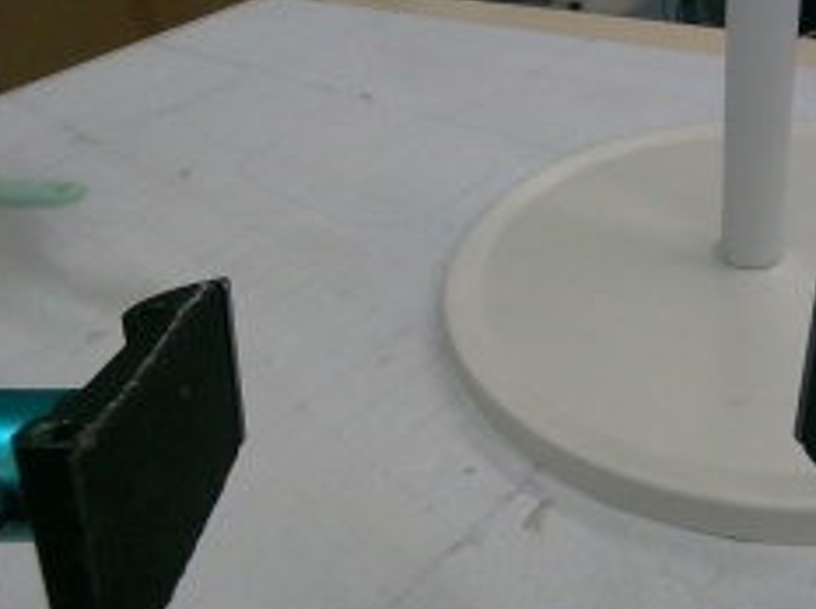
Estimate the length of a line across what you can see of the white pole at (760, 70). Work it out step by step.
Physical span: about 1.7 cm
Endpoints: (726, 69), (792, 72)
Span in the image = sqrt((792 - 726)^2 + (72 - 69)^2) = 66 px
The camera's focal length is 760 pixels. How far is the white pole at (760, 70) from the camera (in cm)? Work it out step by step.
Distance from the camera = focal length * physical span / span in the image = 760 * 1.7 / 66 = 19.6 cm
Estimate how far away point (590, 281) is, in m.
0.255
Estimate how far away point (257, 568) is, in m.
0.199
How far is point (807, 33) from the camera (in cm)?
161.1
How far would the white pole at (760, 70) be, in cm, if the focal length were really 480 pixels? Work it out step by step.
Distance from the camera = focal length * physical span / span in the image = 480 * 1.7 / 66 = 12.4 cm
